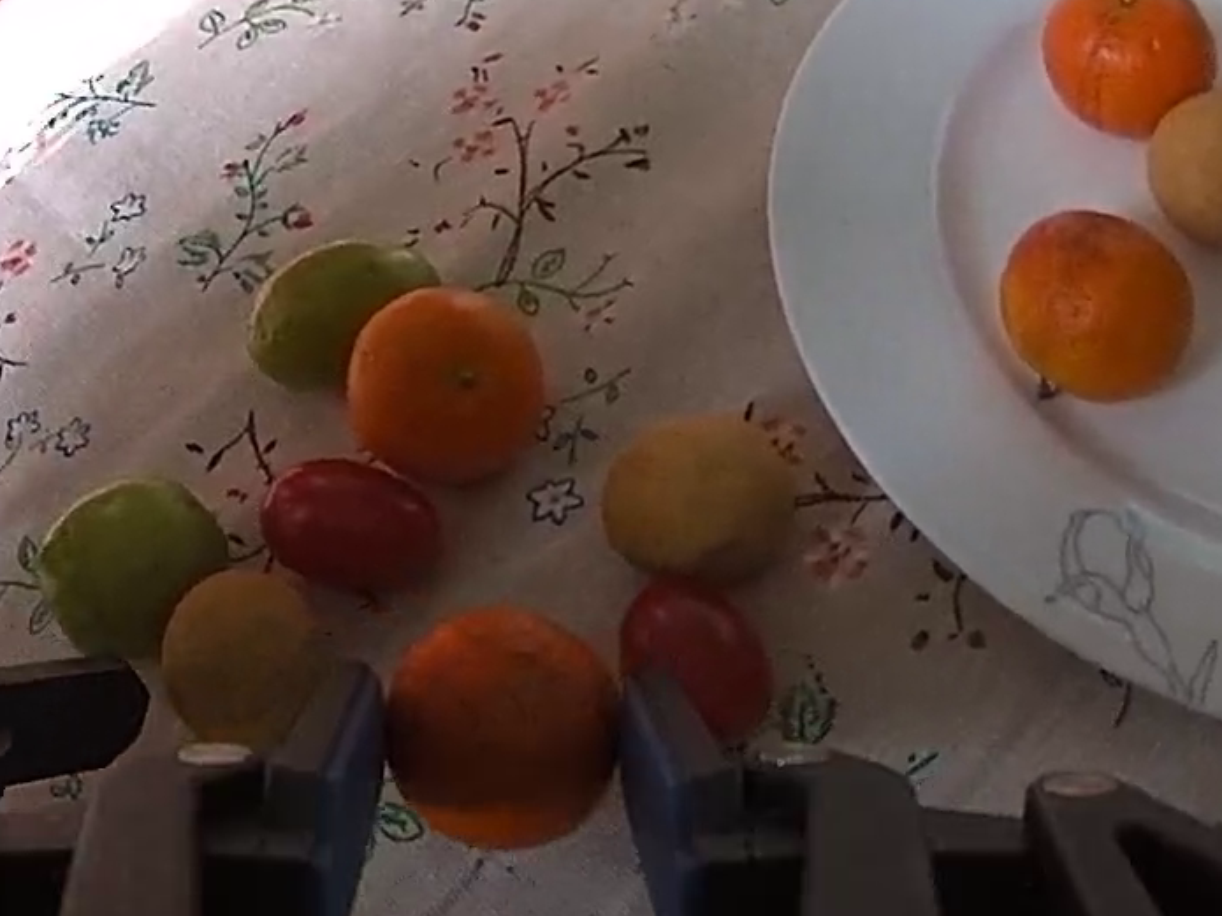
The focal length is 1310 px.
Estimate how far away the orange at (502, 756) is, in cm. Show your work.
True size ≈ 2.7 cm
Edges: (502, 607), (502, 850)
Apparent size = 850 - 607 = 243 px
Depth = focal length · true size / apparent size = 1310 · 2.7 / 243 = 14.6 cm
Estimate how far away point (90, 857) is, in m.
0.078
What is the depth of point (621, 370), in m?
0.228
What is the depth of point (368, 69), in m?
0.302
